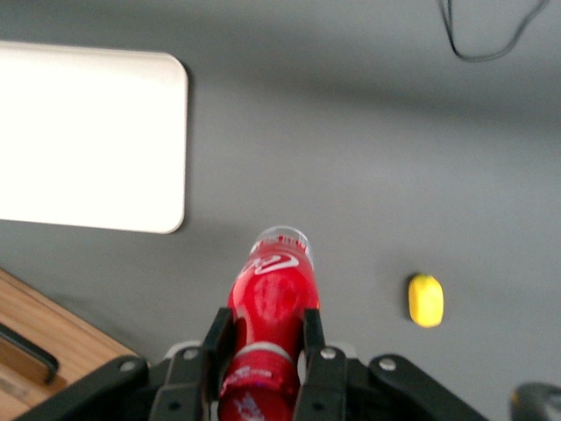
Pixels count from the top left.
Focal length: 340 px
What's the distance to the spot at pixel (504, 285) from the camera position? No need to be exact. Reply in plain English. It's 0.55 m away.
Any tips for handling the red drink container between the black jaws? Grip it gently and don't shake it
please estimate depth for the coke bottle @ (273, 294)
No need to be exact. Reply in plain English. About 0.15 m from the camera.
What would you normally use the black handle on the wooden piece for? Pulling or lifting it
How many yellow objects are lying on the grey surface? One
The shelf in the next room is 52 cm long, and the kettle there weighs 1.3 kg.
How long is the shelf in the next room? 52 cm
